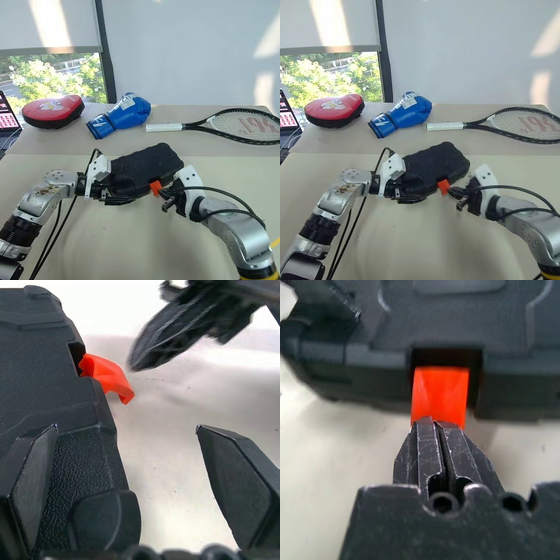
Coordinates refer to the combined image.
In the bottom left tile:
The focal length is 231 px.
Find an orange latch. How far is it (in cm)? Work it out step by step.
Position in the image: (107, 379)
Endpoints: (82, 357), (134, 396)
Size in the image = √((134 - 82)² + (396 - 357)²) = 65 px
True size ≈ 4.7 cm
Distance from the camera = focal length × true size / size in the image = 231 × 4.7 / 65 = 16.7 cm
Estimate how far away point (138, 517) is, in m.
0.10
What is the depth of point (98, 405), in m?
0.12
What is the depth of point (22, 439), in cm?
8.0
